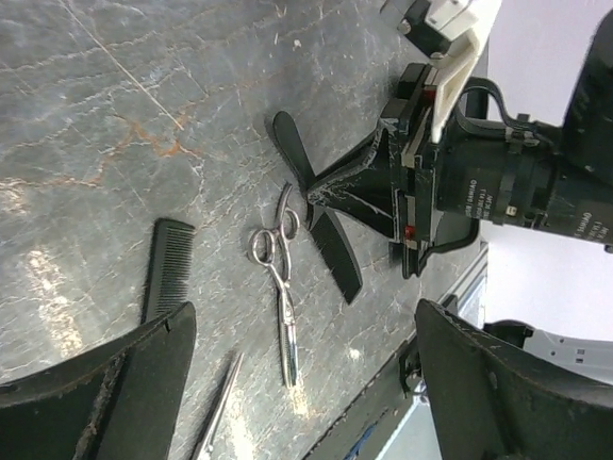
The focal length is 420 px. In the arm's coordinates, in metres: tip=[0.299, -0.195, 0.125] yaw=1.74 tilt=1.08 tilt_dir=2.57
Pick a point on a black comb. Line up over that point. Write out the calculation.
Black comb: pixel (174, 236)
Where the gripper would land: (130, 268)
Gap right in the image ≈ 0.027 m
Gap up in the image ≈ 0.015 m
Image right, in the arm's axes = (cos(yaw), sin(yaw)) = (cos(1.74), sin(1.74)) = (-0.168, 0.986)
Image up, in the arm's axes = (-sin(yaw), cos(yaw)) = (-0.986, -0.168)
Move = gap right × image right + gap up × image up = 0.027 × (-0.168, 0.986) + 0.015 × (-0.986, -0.168) = (-0.019, 0.024) m
Target = tip + move = (0.299, -0.195) + (-0.019, 0.024) = (0.280, -0.171) m
Distance to move = √((-0.019)² + 0.024²) = 0.031 m
Lined up before the move (within 0.02 m)? 0.031 ≥ 0.02, so no
